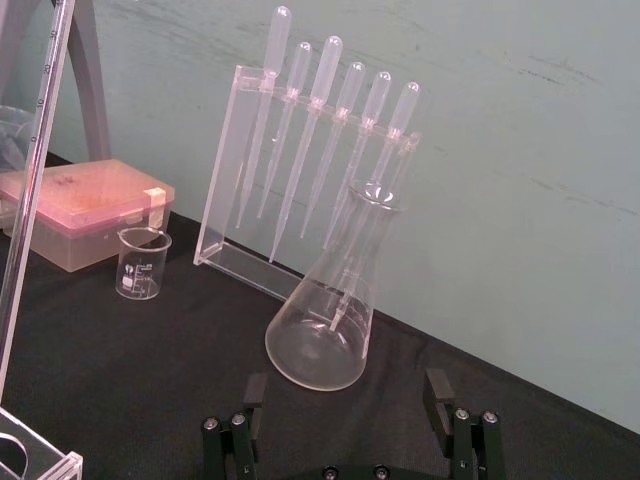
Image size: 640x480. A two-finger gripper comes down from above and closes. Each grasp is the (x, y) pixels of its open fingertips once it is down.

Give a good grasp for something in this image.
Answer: [[100, 263], [179, 271]]

